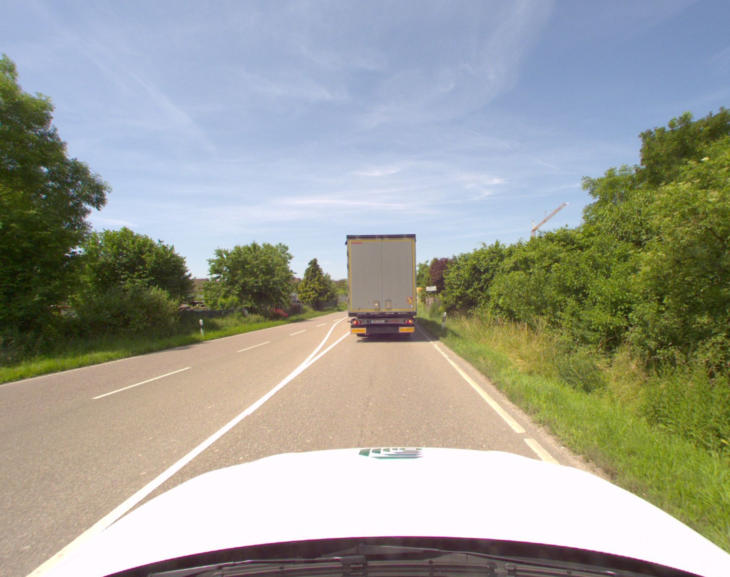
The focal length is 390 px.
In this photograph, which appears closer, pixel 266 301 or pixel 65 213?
pixel 65 213

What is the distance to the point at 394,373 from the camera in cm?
802

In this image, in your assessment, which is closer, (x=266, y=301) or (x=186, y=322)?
(x=186, y=322)

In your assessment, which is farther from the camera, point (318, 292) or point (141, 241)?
point (318, 292)

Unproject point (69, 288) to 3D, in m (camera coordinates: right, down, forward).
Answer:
(-10.20, 0.02, 14.07)

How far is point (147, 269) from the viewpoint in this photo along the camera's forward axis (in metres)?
19.6

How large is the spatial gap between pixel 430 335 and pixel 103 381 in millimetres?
11581

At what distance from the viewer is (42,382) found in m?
8.99

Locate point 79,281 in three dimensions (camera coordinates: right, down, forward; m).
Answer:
(-9.48, -0.19, 13.54)

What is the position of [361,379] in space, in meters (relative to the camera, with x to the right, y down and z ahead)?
(-0.04, 1.75, 7.47)

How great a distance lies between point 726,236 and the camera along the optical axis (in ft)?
21.5

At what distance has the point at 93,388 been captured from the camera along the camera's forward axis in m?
7.57

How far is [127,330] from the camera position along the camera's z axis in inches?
668

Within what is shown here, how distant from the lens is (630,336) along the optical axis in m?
7.66

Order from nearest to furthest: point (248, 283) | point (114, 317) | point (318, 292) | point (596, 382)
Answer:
point (596, 382) < point (114, 317) < point (248, 283) < point (318, 292)

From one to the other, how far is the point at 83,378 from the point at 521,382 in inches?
370

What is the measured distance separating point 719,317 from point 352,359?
7.45 metres

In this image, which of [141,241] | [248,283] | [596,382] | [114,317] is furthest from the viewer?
[248,283]

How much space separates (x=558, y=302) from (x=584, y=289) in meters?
0.77

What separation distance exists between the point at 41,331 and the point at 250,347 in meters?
6.64

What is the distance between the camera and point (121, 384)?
7957 millimetres

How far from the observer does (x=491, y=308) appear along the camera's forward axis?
15859 millimetres

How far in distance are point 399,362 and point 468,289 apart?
12689mm
